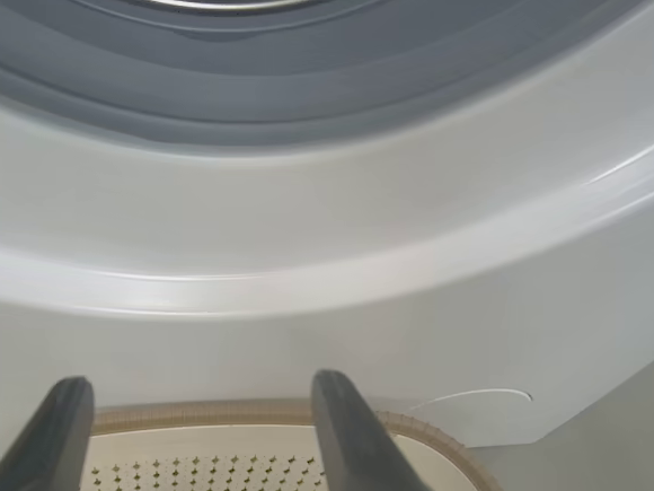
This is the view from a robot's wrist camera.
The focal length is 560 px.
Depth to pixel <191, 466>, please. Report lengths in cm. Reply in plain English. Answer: Approximately 32.3 centimeters.
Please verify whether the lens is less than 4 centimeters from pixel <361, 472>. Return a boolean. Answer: false
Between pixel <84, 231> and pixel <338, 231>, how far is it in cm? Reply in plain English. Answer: About 10.5 centimeters apart.
